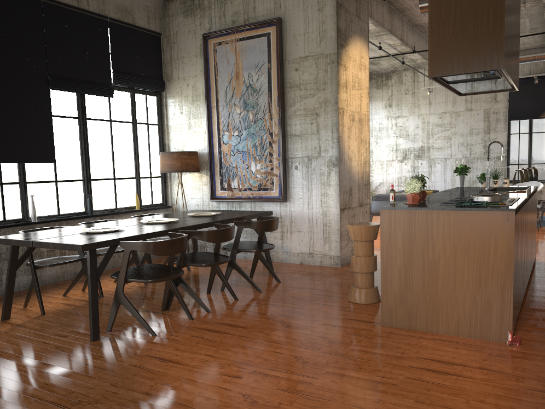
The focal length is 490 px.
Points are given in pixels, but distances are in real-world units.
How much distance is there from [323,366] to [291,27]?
6033mm

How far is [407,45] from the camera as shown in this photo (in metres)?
12.4

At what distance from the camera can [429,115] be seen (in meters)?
18.0

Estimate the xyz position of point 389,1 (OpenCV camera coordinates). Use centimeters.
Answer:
(260, -448, 1092)

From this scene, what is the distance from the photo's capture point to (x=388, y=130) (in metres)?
18.8

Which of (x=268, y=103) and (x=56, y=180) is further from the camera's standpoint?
(x=268, y=103)

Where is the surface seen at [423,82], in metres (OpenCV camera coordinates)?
(5.57, -4.48, 18.06)

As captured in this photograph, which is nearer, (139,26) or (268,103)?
(268,103)

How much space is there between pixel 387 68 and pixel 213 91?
11060 millimetres

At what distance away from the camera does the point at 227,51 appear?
8.90m

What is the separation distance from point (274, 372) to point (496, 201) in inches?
109

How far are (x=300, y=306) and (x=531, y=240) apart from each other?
3.47 m

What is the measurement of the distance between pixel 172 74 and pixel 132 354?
258 inches

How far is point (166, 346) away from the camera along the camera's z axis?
4.67m

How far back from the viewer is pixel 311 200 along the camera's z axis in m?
8.33

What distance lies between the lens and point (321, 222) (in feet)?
27.1

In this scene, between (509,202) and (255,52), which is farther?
(255,52)

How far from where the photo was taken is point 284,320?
537cm

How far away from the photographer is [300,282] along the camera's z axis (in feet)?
23.4

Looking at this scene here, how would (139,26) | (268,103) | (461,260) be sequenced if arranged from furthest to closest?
(139,26)
(268,103)
(461,260)

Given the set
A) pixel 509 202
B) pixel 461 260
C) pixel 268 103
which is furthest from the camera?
pixel 268 103

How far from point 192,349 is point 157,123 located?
6178 mm

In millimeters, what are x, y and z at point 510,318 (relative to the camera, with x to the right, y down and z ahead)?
(2193, 1056, 4452)
